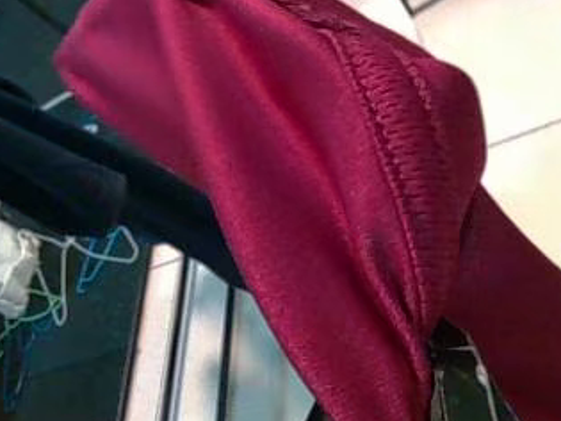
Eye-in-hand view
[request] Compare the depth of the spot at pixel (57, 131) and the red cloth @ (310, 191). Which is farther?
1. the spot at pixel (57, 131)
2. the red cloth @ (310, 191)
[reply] 1.
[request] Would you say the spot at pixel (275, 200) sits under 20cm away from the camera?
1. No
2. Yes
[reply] 2.
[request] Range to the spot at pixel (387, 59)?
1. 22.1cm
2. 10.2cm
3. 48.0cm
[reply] 2.
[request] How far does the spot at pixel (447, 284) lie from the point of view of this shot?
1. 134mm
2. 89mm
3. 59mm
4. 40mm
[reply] 2.
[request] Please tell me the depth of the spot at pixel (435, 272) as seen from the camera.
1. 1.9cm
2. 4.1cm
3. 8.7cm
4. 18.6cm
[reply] 3.
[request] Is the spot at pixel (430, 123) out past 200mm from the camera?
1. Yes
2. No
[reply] 2.
